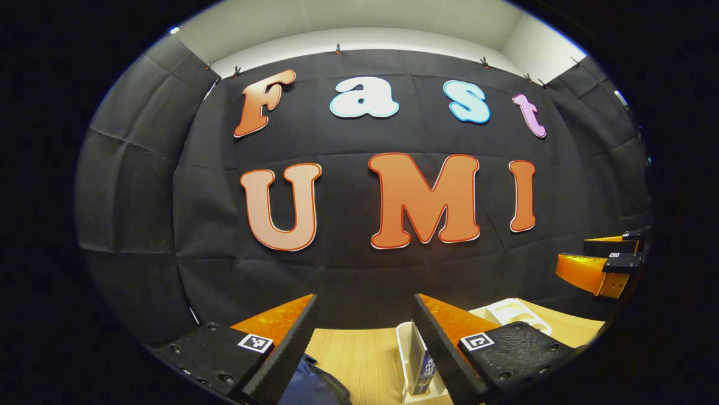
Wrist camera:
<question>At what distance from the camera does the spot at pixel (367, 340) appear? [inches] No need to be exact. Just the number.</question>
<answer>21</answer>
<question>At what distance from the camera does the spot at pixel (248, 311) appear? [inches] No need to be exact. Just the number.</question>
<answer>24</answer>
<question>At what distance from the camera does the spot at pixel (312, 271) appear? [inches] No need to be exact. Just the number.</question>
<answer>24</answer>
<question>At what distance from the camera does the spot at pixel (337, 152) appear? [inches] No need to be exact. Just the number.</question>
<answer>24</answer>
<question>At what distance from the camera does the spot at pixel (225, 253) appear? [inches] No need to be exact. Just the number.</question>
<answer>23</answer>
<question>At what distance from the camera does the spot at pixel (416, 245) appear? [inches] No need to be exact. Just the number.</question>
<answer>24</answer>
